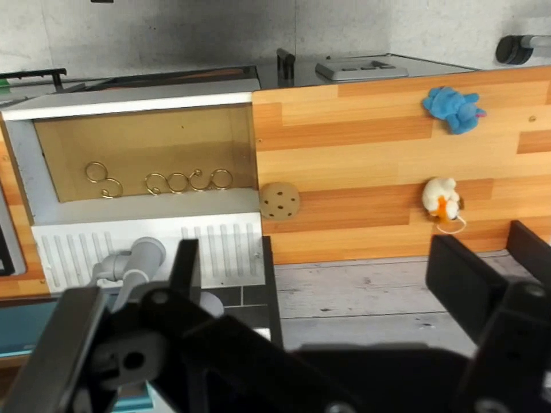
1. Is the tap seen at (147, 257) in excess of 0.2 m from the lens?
yes
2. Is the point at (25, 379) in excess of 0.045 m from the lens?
yes
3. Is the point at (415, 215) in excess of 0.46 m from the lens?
yes
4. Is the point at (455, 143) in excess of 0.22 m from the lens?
yes
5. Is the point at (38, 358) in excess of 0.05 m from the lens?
yes
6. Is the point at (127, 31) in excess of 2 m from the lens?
no
